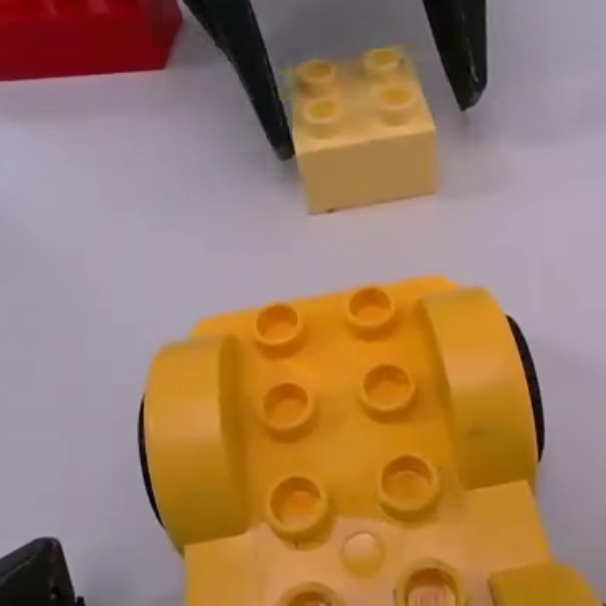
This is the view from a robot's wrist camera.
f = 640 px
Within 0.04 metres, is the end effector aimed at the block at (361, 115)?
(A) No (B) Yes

A

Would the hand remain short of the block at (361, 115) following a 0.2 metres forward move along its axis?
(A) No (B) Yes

A

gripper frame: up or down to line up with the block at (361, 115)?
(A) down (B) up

B

